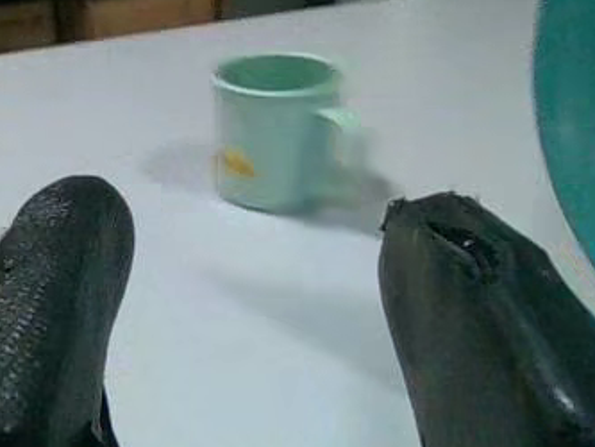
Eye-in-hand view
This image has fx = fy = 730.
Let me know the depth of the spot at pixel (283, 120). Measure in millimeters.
434 millimeters
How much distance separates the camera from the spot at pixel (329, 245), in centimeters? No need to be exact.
42 centimeters
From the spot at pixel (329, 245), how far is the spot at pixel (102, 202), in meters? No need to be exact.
0.34 meters
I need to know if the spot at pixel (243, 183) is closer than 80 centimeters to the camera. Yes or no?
Yes
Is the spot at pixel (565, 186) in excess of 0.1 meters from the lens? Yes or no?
Yes
